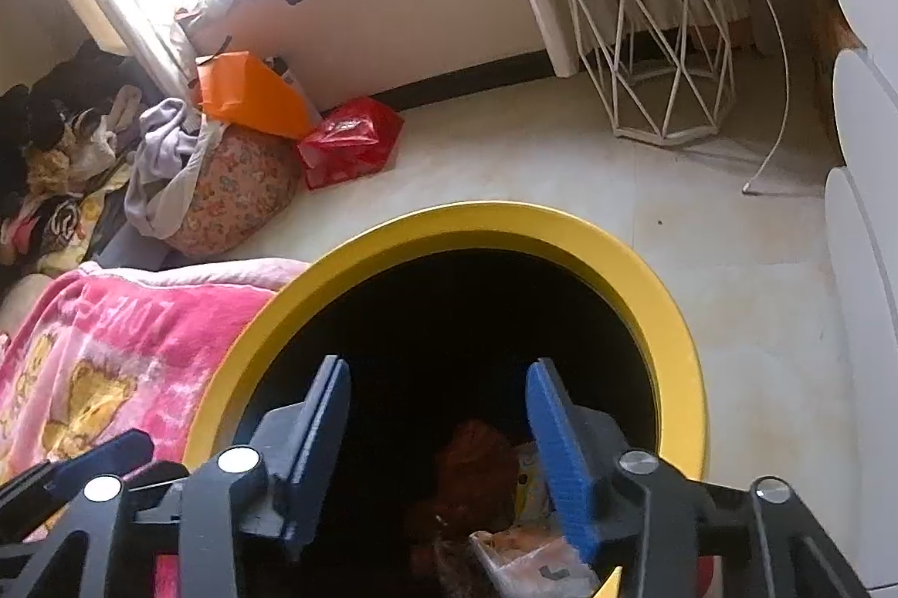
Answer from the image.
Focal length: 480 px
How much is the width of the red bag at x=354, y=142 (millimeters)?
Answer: about 367 millimeters
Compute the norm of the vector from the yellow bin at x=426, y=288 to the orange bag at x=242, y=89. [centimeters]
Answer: about 137.3 centimeters
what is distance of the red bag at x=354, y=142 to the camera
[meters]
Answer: about 1.457 meters
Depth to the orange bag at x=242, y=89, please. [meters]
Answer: about 1.384 meters
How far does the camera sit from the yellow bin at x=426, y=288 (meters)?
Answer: about 0.296 meters
